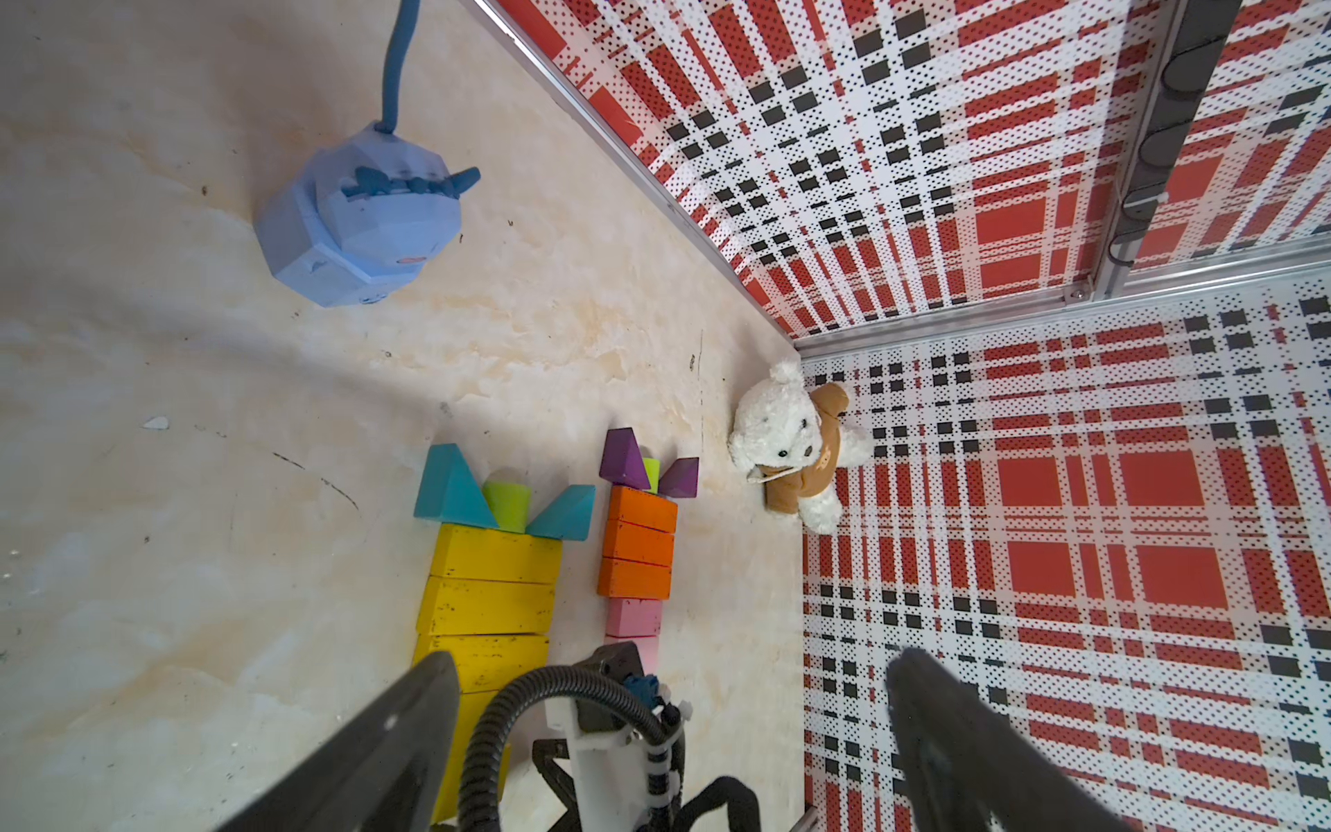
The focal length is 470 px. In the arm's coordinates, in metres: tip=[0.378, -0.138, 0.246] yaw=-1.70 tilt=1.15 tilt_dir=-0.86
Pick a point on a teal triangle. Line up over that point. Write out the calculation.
Teal triangle: at (450, 500)
Going straight down, the gripper lands at: (263, 610)
Offset right in the picture ≈ 0.068 m
Offset up in the picture ≈ 0.052 m
Picture right, in the arm's axes = (cos(yaw), sin(yaw)) = (cos(-1.70), sin(-1.70)) = (-0.129, -0.992)
Picture up, in the arm's axes = (-sin(yaw), cos(yaw)) = (0.992, -0.129)
Move = offset right × picture right + offset up × picture up = 0.068 × (-0.129, -0.992) + 0.052 × (0.992, -0.129) = (0.043, -0.074) m
New position = tip + move = (0.378, -0.138) + (0.043, -0.074) = (0.421, -0.212) m
Distance to move = √(0.043² + (-0.074)²) = 0.086 m
Already lined up (within 0.02 m)? 0.086 ≥ 0.02, so no
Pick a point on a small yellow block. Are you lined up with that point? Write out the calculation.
Small yellow block: at (473, 552)
Going straight down, the gripper lands at: (263, 610)
Offset right in the picture ≈ 0.099 m
Offset up in the picture ≈ 0.025 m
Picture right, in the arm's axes = (cos(yaw), sin(yaw)) = (cos(-1.70), sin(-1.70)) = (-0.129, -0.992)
Picture up, in the arm's axes = (-sin(yaw), cos(yaw)) = (0.992, -0.129)
Move = offset right × picture right + offset up × picture up = 0.099 × (-0.129, -0.992) + 0.025 × (0.992, -0.129) = (0.012, -0.101) m
New position = tip + move = (0.378, -0.138) + (0.012, -0.101) = (0.390, -0.239) m
Distance to move = √(0.012² + (-0.101)²) = 0.102 m
Lined up (within 0.02 m)? 0.102 ≥ 0.02, so no
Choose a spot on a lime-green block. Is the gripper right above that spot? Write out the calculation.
Lime-green block: at (506, 495)
Going straight down, the gripper lands at: (263, 610)
Offset right in the picture ≈ 0.117 m
Offset up in the picture ≈ 0.061 m
Picture right, in the arm's axes = (cos(yaw), sin(yaw)) = (cos(-1.70), sin(-1.70)) = (-0.129, -0.992)
Picture up, in the arm's axes = (-sin(yaw), cos(yaw)) = (0.992, -0.129)
Move = offset right × picture right + offset up × picture up = 0.117 × (-0.129, -0.992) + 0.061 × (0.992, -0.129) = (0.045, -0.124) m
New position = tip + move = (0.378, -0.138) + (0.045, -0.124) = (0.423, -0.262) m
Distance to move = √(0.045² + (-0.124)²) = 0.132 m
Lined up (within 0.02 m)? 0.132 ≥ 0.02, so no
